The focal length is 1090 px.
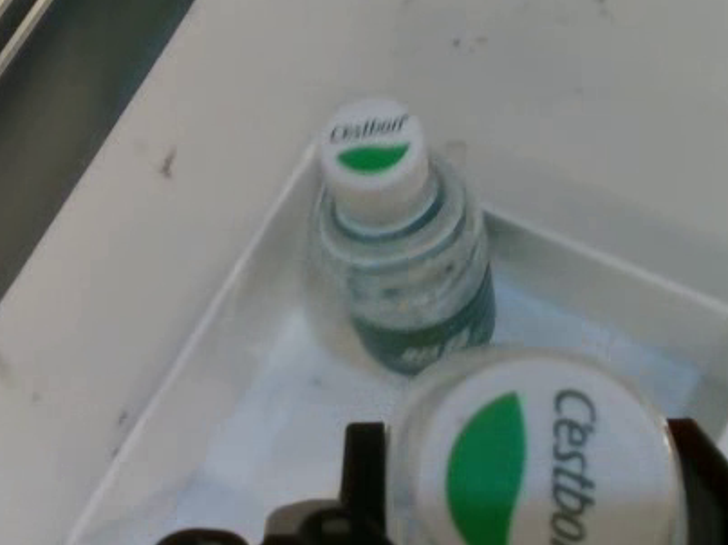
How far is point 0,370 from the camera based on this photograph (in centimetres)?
52.8

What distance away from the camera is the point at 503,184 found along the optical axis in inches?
20.41

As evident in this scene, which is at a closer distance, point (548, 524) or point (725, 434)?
point (548, 524)

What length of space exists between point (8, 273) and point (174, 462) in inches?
18.93

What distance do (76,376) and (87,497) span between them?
5.9 cm

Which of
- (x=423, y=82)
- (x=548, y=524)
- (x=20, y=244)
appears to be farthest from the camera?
(x=20, y=244)

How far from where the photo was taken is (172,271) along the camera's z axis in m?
0.53

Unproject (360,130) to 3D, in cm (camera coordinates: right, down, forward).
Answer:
(-0.1, -4.3, 33.0)

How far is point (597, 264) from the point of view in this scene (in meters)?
0.42

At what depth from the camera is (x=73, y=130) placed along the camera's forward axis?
0.88 meters

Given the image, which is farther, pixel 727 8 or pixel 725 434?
pixel 727 8

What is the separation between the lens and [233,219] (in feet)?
1.76

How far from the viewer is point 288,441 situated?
490mm

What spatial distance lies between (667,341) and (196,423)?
0.654ft

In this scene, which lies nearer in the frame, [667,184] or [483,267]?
[483,267]

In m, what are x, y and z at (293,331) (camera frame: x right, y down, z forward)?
(-0.033, 0.027, 0.508)

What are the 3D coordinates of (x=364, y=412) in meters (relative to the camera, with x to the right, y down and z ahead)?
(0.000, 0.063, 0.488)

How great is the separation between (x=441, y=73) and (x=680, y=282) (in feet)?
0.51

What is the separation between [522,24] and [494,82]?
0.04 m

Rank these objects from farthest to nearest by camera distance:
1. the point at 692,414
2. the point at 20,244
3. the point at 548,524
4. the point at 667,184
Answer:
the point at 20,244
the point at 667,184
the point at 692,414
the point at 548,524

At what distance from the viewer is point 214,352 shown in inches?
17.69

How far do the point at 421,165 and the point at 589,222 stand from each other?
19.3 centimetres

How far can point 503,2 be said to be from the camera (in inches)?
21.86
